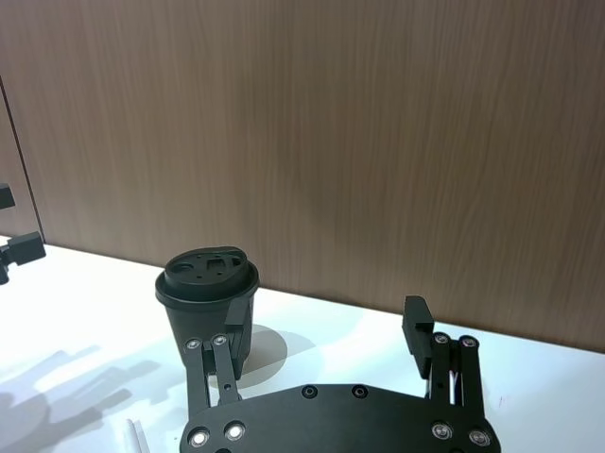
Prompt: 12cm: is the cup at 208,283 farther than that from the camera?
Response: yes

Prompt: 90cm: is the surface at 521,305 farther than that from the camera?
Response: no

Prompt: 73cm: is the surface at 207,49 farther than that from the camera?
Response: no

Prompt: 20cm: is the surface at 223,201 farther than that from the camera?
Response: yes

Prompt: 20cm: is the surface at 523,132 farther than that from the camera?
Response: yes

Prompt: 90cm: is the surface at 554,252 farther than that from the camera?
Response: no

